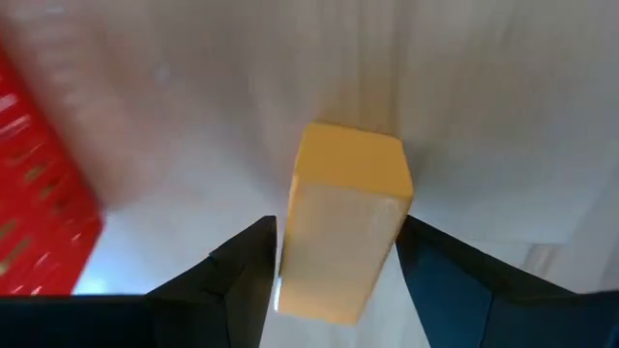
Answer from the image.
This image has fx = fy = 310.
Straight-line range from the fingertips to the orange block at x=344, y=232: 1.1 in.
